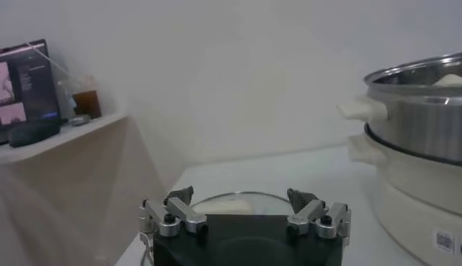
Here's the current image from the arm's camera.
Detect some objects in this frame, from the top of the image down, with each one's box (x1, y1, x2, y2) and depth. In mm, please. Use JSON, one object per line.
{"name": "computer monitor", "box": [0, 40, 61, 132], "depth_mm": 737}
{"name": "white electric steamer pot", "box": [338, 53, 462, 266], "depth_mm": 242}
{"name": "brown cup", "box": [73, 90, 101, 119], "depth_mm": 700}
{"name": "black computer mouse", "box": [8, 121, 61, 147], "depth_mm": 513}

